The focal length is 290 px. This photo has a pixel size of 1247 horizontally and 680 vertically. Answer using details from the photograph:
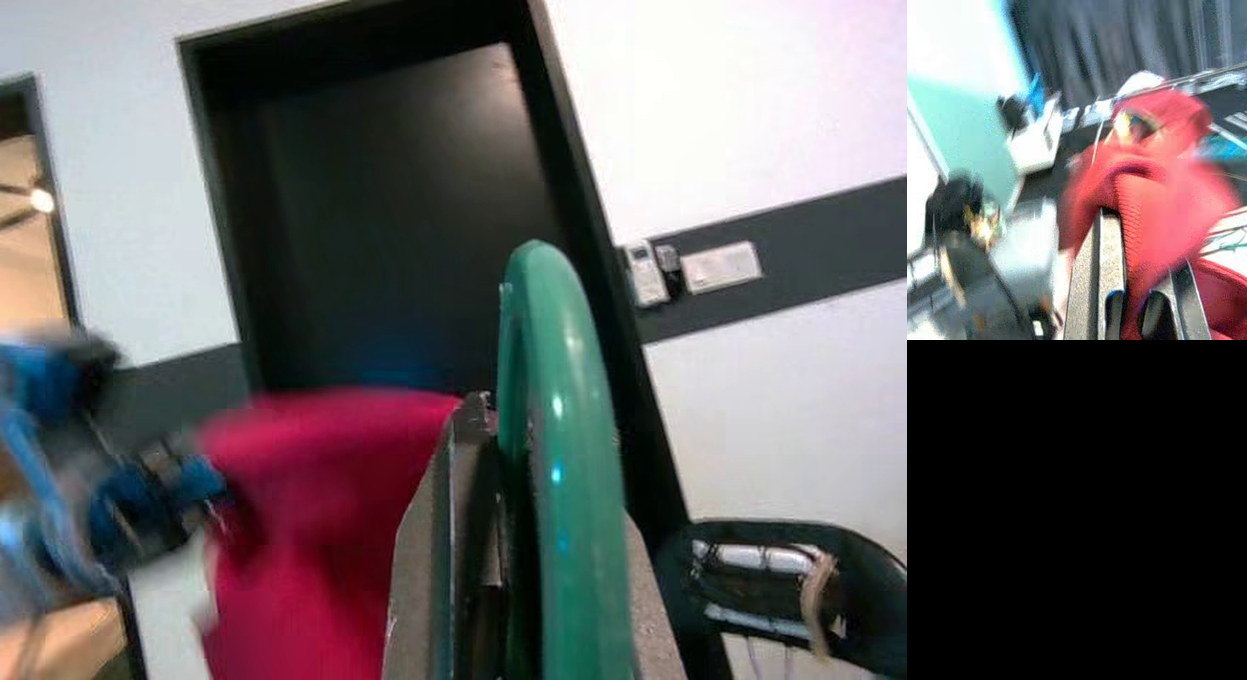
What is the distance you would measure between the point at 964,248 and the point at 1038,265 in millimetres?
368

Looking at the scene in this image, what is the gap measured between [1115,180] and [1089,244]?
0.90 inches

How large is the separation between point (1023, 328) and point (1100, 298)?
941 mm

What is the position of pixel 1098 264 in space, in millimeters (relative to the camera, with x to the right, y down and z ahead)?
(5, 24, 71)

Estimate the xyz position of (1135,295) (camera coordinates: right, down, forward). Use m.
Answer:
(0.014, 0.030, 0.068)

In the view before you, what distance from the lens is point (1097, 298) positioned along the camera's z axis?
0.07 meters

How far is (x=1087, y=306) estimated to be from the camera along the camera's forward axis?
6.4 cm

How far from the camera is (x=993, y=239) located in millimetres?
1314

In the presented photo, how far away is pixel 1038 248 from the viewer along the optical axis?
4.002 ft

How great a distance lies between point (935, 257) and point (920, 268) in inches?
1.62

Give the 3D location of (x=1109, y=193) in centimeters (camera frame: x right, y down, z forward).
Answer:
(1.0, 0.7, 8.8)

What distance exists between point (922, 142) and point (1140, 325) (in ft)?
5.36

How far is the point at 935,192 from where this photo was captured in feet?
4.04

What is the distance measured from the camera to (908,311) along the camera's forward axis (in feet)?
2.45

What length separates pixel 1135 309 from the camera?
0.222 feet

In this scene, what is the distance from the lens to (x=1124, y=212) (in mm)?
79

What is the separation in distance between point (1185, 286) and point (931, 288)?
862 millimetres

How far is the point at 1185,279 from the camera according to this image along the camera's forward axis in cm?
6.9
